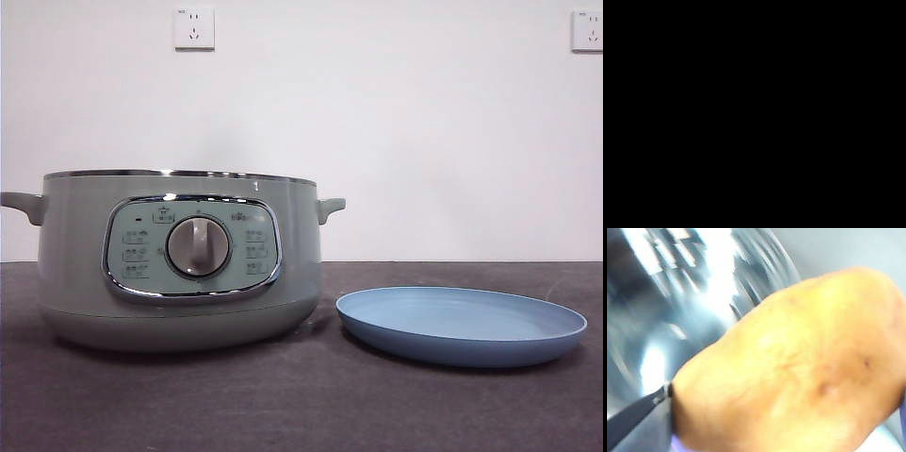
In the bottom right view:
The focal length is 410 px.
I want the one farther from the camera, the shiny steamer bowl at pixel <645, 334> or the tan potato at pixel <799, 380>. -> shiny steamer bowl
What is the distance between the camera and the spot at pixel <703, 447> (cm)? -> 11.7
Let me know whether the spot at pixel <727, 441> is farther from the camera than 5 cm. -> yep
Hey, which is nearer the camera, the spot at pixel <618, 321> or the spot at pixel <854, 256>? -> spot at pixel <618, 321>
